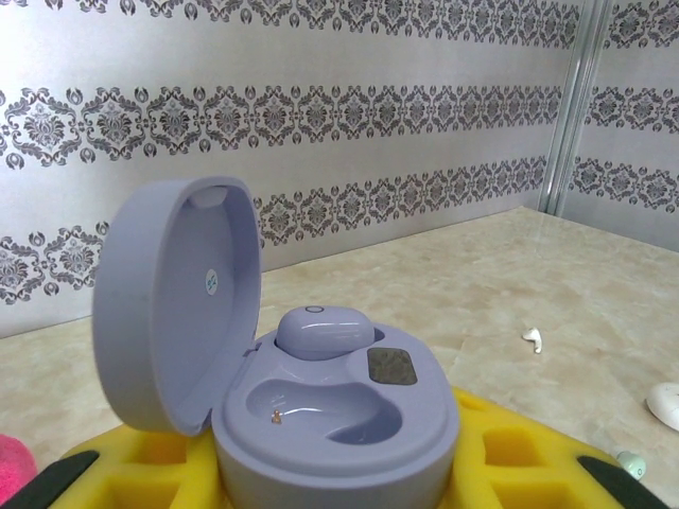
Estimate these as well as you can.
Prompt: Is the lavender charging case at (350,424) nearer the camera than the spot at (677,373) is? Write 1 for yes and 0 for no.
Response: 1

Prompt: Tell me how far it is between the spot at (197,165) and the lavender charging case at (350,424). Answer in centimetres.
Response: approx. 45.3 centimetres

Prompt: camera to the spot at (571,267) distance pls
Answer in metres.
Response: approx. 0.604 metres

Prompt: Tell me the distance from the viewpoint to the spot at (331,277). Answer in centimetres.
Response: approx. 56.2 centimetres

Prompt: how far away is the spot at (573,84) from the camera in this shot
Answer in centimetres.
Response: approx. 81.2 centimetres

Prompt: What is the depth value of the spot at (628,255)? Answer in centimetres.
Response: approx. 65.0 centimetres

